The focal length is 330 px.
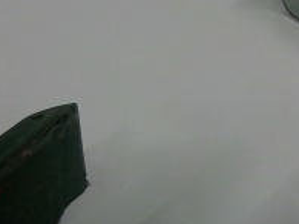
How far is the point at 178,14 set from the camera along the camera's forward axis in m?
0.211

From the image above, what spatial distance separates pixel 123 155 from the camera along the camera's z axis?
0.473 ft

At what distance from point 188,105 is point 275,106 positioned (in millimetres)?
44

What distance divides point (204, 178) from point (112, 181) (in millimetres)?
37

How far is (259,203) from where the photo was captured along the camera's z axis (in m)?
0.128

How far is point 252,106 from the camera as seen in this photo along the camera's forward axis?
160 mm

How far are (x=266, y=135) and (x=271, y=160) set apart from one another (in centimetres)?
1.4

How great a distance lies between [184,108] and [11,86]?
83mm

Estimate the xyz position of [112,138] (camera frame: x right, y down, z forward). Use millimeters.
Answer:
(-15, 12, 150)

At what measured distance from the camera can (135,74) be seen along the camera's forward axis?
176 millimetres

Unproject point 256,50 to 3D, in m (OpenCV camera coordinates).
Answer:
(0.063, -0.037, 0.189)

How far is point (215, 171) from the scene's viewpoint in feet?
0.452

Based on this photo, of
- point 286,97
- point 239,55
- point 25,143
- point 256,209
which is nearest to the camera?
point 25,143

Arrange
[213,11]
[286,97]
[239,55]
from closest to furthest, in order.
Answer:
[286,97]
[239,55]
[213,11]

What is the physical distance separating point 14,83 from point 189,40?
0.094 metres

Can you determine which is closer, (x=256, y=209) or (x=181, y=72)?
(x=256, y=209)

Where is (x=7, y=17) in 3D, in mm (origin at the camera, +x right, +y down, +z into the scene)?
(-80, -54, 208)

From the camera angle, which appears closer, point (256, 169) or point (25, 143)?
point (25, 143)

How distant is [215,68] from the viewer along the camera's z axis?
0.178 meters

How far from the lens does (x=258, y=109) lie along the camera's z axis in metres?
0.159

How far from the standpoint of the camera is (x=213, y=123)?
154 millimetres

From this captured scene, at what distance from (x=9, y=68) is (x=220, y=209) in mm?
124

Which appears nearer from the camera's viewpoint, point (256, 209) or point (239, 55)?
point (256, 209)
